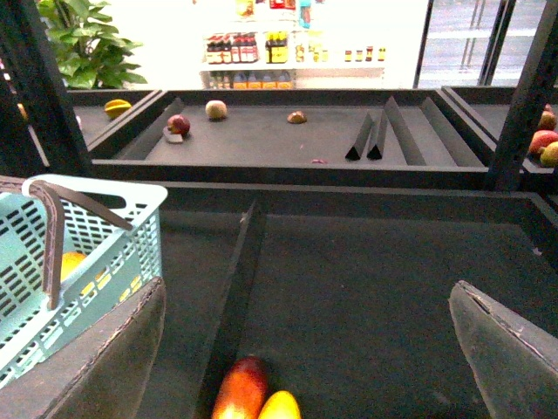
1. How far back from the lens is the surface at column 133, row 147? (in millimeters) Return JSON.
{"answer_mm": 1117}
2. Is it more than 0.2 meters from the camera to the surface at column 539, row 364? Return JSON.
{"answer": false}
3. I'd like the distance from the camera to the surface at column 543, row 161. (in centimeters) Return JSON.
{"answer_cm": 99}
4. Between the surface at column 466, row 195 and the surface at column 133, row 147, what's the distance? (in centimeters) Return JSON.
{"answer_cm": 97}
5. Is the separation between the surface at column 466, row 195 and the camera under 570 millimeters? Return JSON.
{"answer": false}
